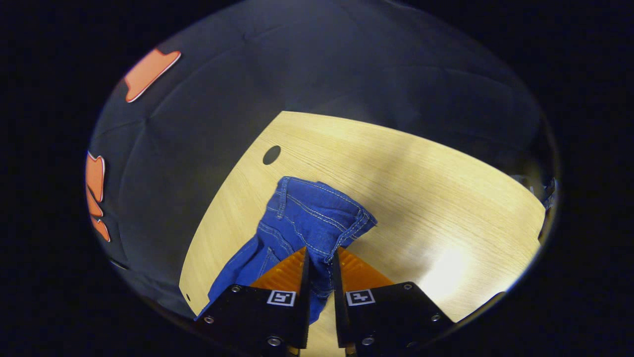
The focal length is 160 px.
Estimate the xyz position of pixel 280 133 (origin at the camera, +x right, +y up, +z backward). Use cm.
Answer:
(-9.8, 14.5, -38.3)

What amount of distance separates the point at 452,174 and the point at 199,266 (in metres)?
0.637

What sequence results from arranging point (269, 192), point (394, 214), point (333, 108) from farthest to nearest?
point (333, 108) > point (269, 192) > point (394, 214)

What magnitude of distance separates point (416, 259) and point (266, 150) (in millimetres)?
388

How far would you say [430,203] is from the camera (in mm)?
147

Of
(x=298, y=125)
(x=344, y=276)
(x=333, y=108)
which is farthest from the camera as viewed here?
(x=333, y=108)

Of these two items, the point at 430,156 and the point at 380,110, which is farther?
the point at 380,110

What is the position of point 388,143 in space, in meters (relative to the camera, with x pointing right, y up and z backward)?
(0.106, 0.067, -0.216)

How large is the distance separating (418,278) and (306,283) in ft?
0.411

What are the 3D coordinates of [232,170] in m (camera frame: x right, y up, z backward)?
(-0.261, 0.040, -0.427)

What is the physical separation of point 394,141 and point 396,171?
0.061m

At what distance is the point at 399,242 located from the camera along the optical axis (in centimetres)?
14.6

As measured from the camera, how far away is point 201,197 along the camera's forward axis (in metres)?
0.381

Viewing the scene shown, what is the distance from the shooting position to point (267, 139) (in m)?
0.398

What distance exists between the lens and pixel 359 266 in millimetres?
100

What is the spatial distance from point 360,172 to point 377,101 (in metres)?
0.311

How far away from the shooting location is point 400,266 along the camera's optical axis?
0.131 m

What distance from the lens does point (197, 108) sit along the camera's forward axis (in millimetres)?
242

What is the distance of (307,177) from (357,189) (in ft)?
0.305

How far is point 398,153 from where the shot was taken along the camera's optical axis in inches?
7.84

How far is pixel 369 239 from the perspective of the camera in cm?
16.6

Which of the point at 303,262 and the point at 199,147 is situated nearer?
the point at 303,262

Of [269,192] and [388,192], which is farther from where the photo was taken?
[269,192]
